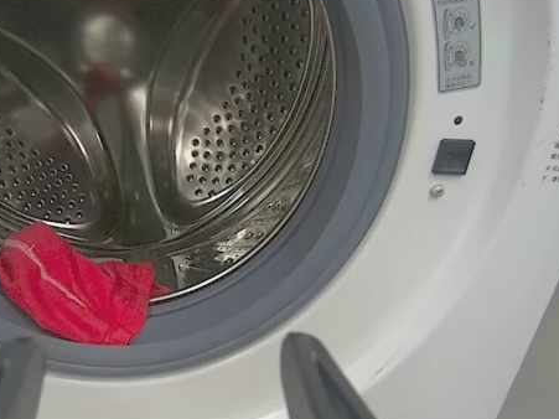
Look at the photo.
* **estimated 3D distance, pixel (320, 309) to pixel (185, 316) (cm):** 8.9
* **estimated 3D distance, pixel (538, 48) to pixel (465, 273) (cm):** 13.5
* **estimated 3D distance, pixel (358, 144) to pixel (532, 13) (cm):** 10.5
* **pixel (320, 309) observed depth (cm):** 40.0
